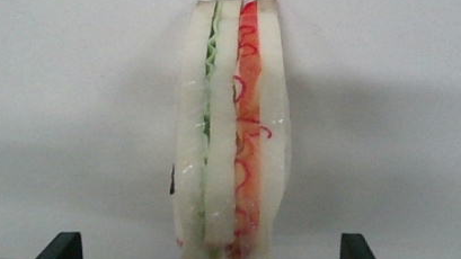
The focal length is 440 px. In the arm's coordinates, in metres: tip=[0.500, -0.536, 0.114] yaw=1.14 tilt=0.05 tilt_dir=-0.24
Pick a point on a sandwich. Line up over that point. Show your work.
Sandwich: at (230, 173)
Going straight down, the gripper lands at: (217, 218)
Gap right in the picture: about 0.006 m
Gap up in the picture: about 0.016 m
Picture right, in the arm's axes = (cos(yaw), sin(yaw)) = (cos(1.14), sin(1.14)) = (0.418, 0.909)
Picture up, in the arm's axes = (-sin(yaw), cos(yaw)) = (-0.909, 0.418)
Move = gap right * picture right + gap up * picture up = 0.006 * (0.418, 0.909) + 0.016 * (-0.909, 0.418) = (-0.012, 0.012) m
Target = tip + move = (0.500, -0.536) + (-0.012, 0.012) = (0.488, -0.524) m
Length of the move = sqrt((-0.012)^2 + 0.012^2) = 0.017 m
Lined up to begin with (within 0.02 m)? 0.017 < 0.02, so yes
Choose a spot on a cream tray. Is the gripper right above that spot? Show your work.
Cream tray: at (54, 48)
Going straight down, the gripper lands at: (217, 218)
Gap right in the picture: about -0.100 m
Gap up in the picture: about 0.062 m
Picture right, in the arm's axes = (cos(yaw), sin(yaw)) = (cos(1.14), sin(1.14)) = (0.418, 0.909)
Picture up, in the arm's axes = (-sin(yaw), cos(yaw)) = (-0.909, 0.418)
Move = gap right * picture right + gap up * picture up = -0.100 * (0.418, 0.909) + 0.062 * (-0.909, 0.418) = (-0.098, -0.065) m
Target = tip + move = (0.500, -0.536) + (-0.098, -0.065) = (0.402, -0.601) m
Length of the move = sqrt((-0.098)^2 + (-0.065)^2) = 0.118 m
Lined up (within 0.02 m)? 0.118 >= 0.02, so no
